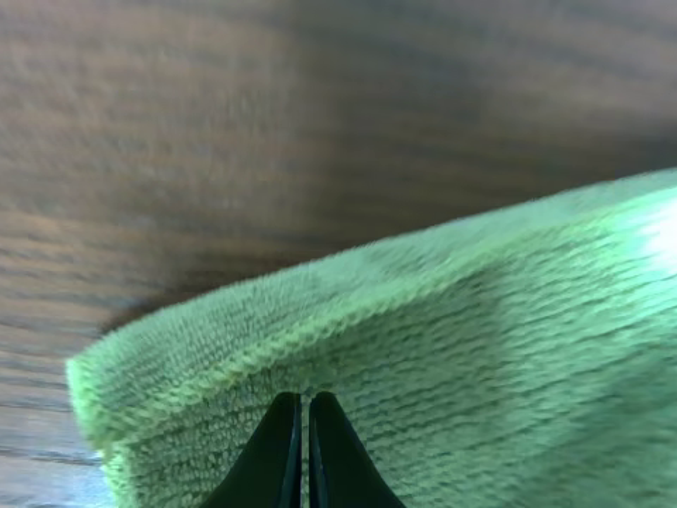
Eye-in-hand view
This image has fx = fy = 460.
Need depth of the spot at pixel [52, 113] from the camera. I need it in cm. about 10.4 centimetres
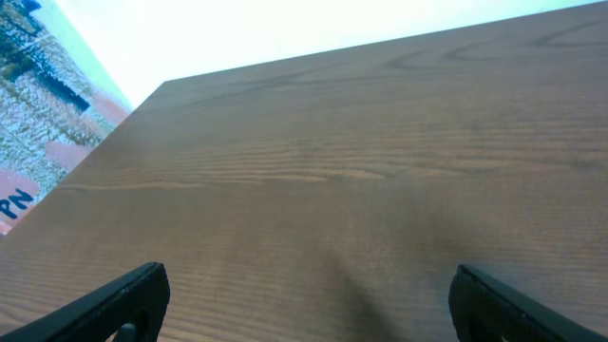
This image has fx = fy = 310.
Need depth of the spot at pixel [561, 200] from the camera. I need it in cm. about 24.7 centimetres
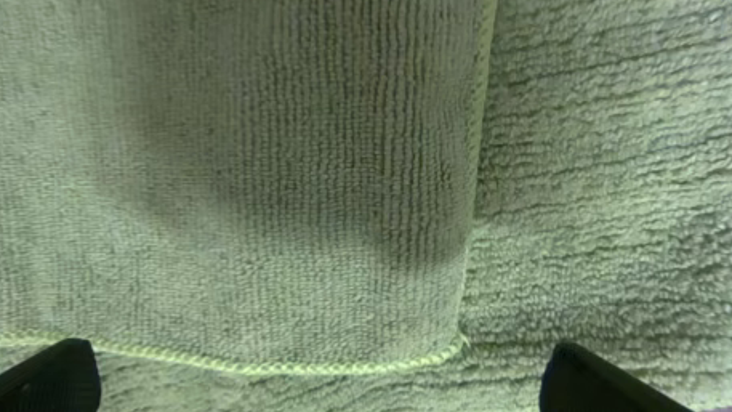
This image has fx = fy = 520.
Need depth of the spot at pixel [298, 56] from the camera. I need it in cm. about 10.3 centimetres
